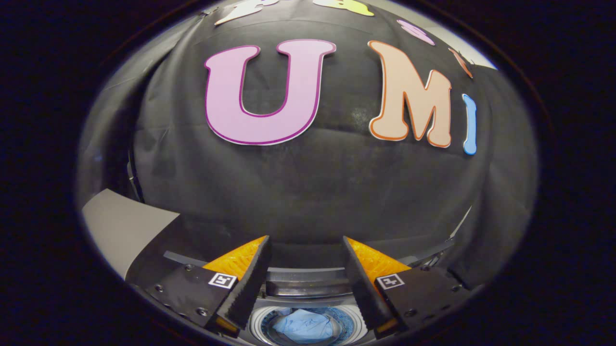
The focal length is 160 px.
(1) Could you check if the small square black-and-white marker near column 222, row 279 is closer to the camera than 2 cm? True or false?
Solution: false
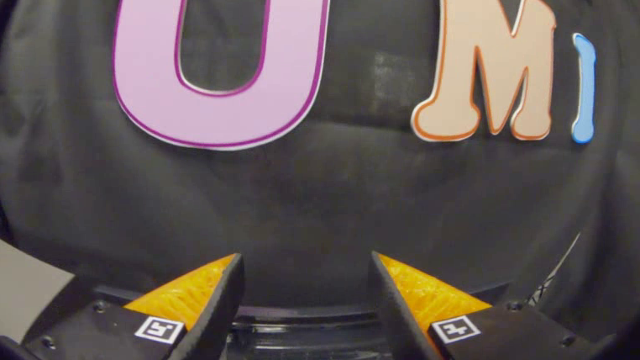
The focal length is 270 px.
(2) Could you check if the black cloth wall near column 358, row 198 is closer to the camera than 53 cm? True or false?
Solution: true
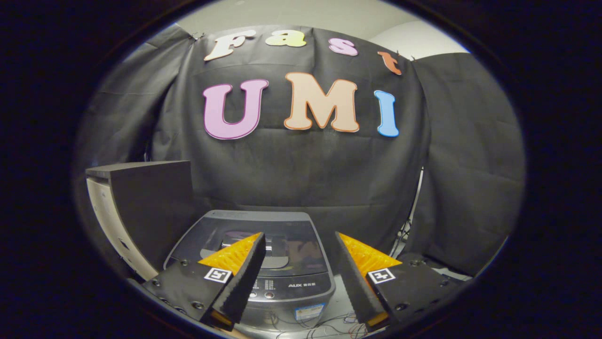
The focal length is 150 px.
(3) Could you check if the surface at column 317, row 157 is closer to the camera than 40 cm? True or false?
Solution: false
